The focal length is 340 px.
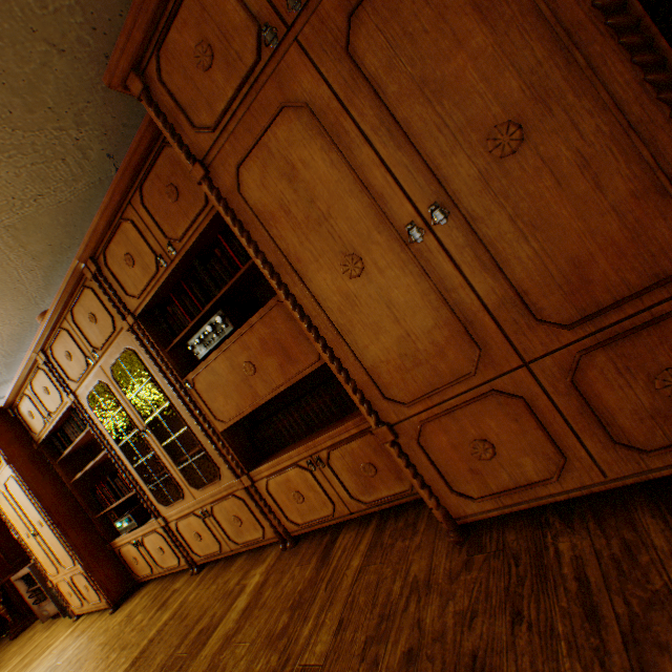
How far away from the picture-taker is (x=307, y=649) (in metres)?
1.49

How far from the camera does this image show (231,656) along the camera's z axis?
177 cm

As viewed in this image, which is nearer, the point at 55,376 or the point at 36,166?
the point at 36,166

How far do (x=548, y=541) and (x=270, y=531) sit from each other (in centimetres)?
195

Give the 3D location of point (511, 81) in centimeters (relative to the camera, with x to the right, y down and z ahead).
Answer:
(51, -73, 97)

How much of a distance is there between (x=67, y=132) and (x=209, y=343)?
172 cm

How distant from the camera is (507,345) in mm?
1188

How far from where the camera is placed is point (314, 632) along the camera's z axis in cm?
155

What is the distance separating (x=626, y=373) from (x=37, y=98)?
320cm

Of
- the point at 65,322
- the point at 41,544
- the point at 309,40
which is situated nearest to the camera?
the point at 309,40

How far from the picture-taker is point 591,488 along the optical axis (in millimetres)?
1217

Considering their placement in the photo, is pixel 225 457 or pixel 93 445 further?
pixel 93 445

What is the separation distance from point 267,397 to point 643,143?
1.97 m

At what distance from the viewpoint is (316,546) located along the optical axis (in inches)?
87.0

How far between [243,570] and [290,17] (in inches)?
129

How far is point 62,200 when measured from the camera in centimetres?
269

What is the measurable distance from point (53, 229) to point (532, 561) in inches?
156

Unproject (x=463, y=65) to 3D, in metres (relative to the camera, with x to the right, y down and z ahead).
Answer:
(0.38, -0.81, 1.00)

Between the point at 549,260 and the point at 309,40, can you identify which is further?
the point at 309,40

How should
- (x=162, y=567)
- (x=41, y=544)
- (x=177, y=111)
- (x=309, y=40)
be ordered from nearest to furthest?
(x=309, y=40), (x=177, y=111), (x=162, y=567), (x=41, y=544)

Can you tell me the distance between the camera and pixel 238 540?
2.73 metres

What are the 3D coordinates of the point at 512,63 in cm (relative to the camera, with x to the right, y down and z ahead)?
(50, -78, 96)

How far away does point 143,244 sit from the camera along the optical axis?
2.16 metres
